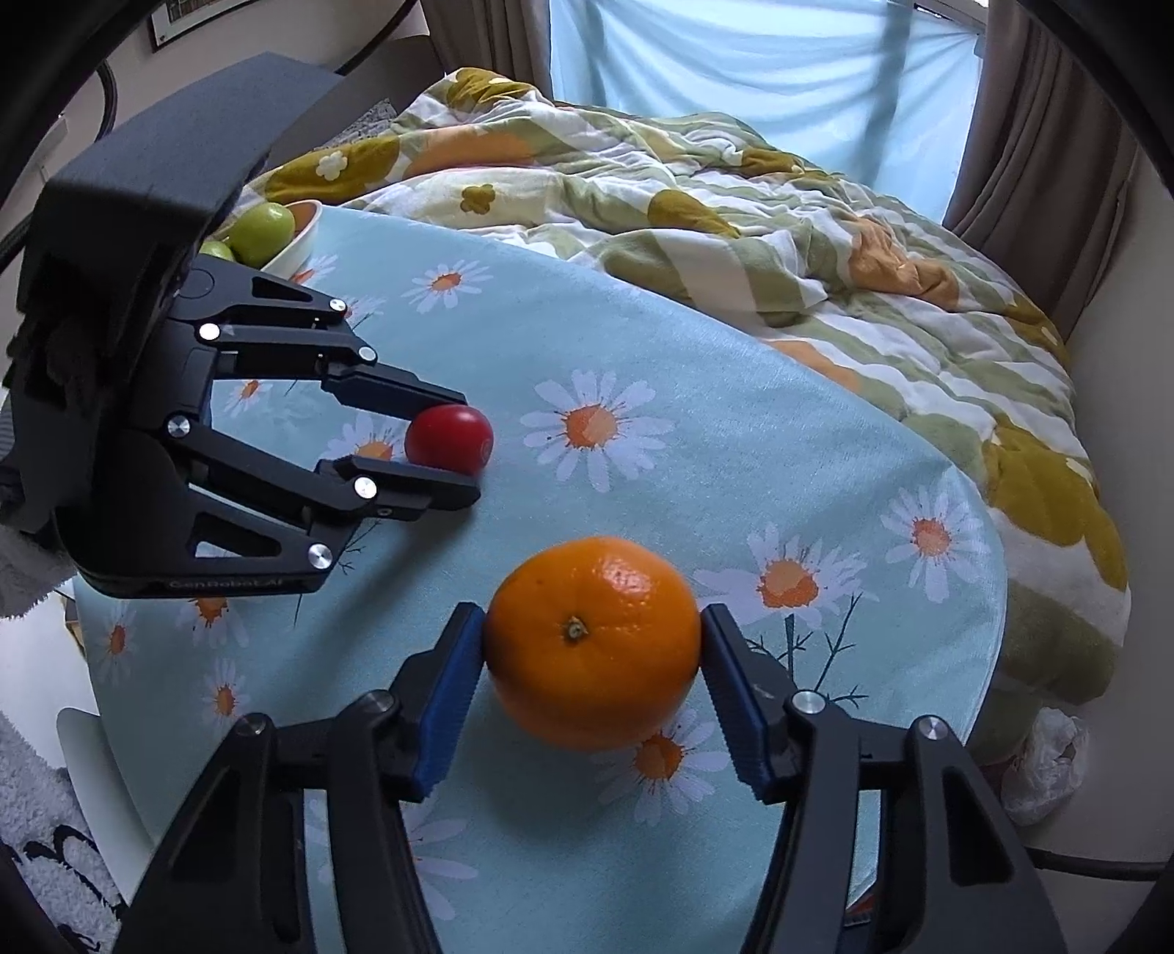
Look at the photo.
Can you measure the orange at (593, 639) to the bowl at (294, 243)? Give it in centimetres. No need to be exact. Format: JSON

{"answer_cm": 35}

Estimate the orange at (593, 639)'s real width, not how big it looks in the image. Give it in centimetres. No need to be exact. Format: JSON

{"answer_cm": 5}

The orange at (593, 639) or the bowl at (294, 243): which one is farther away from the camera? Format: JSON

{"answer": "bowl"}

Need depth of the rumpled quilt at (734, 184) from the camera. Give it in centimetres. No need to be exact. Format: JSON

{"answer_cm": 71}

